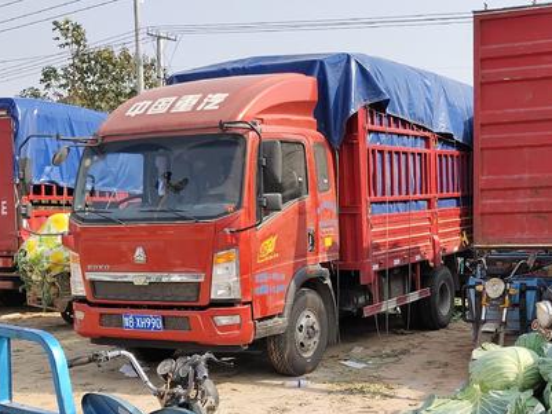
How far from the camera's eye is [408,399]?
7.20 metres

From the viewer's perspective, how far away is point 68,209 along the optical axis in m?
13.8

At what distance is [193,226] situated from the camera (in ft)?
24.1

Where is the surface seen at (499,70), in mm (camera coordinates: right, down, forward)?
(2070, -1268, 7785)

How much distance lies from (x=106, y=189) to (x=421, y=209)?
157 inches

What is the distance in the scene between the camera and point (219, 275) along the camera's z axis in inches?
286

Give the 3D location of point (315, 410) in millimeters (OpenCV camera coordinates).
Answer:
(330, 1706, 6966)

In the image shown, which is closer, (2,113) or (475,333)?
(475,333)

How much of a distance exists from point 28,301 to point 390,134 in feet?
19.7

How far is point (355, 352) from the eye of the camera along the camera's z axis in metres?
9.44

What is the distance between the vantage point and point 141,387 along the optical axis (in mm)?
8103

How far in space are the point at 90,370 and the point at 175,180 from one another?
2504 mm

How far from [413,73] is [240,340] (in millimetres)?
4437

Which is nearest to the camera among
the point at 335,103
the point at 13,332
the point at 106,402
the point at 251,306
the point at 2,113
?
the point at 13,332

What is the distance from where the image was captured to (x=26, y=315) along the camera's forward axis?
13.3 metres

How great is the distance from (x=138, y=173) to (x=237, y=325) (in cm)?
174

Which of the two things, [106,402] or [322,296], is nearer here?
[106,402]

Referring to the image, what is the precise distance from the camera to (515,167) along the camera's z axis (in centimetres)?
773

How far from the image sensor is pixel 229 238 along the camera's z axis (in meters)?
7.23

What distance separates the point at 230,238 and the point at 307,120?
75.2 inches

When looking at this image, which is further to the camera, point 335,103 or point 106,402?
point 335,103

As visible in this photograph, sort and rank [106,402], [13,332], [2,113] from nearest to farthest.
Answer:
1. [13,332]
2. [106,402]
3. [2,113]

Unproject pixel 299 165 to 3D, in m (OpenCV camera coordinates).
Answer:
(0.23, -0.39, 8.18)
